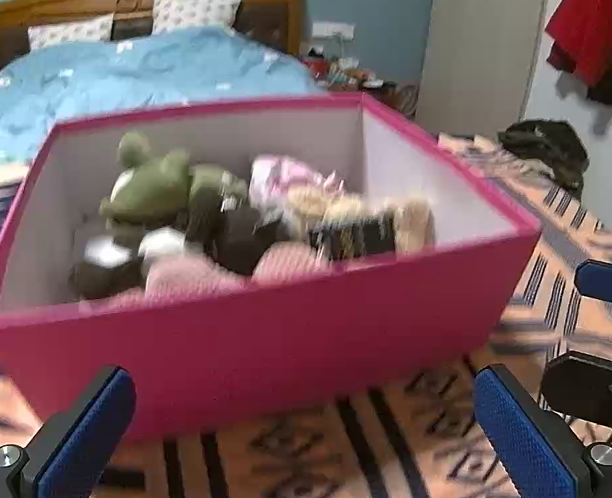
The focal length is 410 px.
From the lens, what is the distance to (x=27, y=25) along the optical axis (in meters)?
1.466

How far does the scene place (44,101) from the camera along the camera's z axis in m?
0.994

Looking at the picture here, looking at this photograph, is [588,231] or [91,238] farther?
[588,231]

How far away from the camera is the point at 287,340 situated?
0.181 metres

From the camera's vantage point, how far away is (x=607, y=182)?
1307mm

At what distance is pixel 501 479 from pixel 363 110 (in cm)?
33.3

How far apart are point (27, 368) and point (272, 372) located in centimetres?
11.5

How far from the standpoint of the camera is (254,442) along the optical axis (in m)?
0.207

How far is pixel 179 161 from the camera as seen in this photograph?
1.023ft

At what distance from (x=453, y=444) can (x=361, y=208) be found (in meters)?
0.178

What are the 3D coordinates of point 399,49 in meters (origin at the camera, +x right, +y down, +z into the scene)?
(0.567, -1.207, 2.240)

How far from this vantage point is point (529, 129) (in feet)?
4.700

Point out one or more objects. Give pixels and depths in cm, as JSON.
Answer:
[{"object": "blue duvet", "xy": [103, 88], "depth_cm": 99.4}, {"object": "pink box", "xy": [250, 342], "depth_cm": 17.3}, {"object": "pink pouch", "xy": [290, 175], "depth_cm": 36.2}, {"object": "pink knit plush", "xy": [197, 278], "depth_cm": 21.3}, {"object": "black tissue pack", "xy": [357, 235], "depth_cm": 27.3}, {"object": "green plush", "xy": [150, 188], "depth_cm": 28.8}]

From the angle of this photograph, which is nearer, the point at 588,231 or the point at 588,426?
the point at 588,426

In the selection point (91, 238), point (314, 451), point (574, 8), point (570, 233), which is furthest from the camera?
point (574, 8)

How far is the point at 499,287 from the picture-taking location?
0.228 m

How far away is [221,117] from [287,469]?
28.3cm

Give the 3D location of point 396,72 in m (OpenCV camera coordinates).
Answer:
(0.556, -1.086, 2.327)
